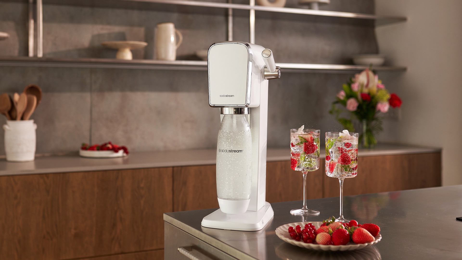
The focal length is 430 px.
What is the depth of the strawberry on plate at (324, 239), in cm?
84.8
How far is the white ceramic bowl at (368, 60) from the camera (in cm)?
324.8
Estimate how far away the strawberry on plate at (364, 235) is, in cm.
84.3
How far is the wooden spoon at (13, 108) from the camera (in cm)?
235.7
